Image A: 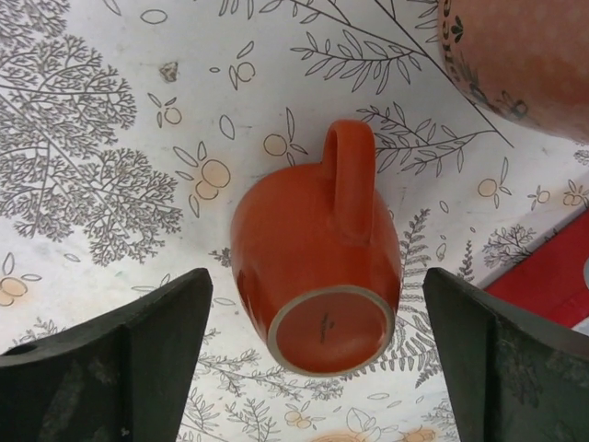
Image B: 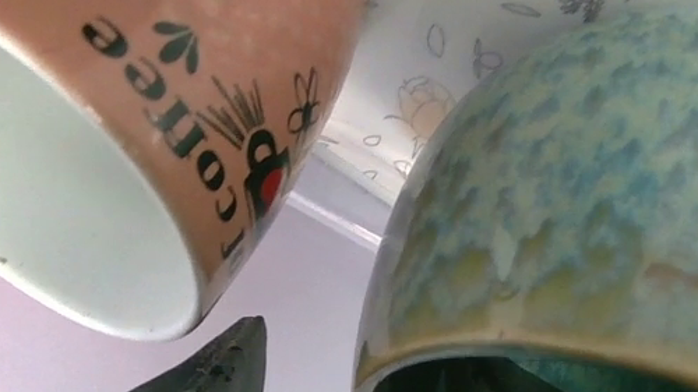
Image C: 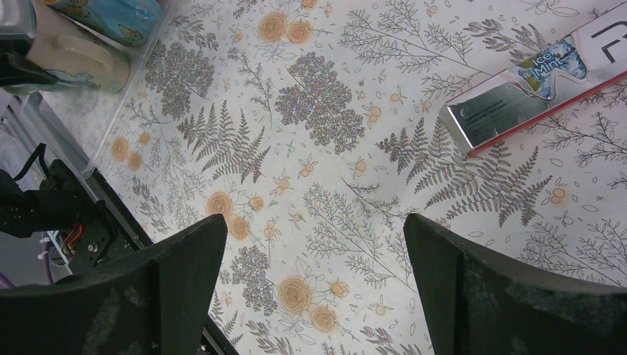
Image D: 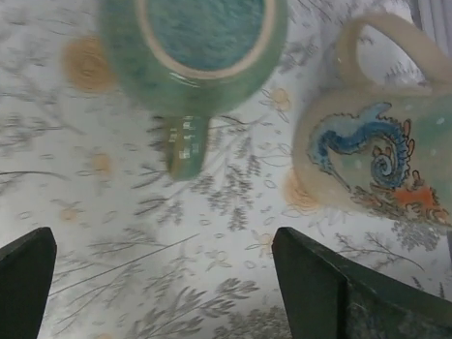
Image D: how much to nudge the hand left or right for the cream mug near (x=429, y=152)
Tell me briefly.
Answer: It's 12.4 cm right.
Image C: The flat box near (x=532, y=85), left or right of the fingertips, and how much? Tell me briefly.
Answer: It comes to 17.3 cm right.
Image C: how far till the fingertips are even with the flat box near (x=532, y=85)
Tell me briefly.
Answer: Looks like 13.8 cm.
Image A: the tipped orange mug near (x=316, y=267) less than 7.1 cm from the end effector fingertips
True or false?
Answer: True.
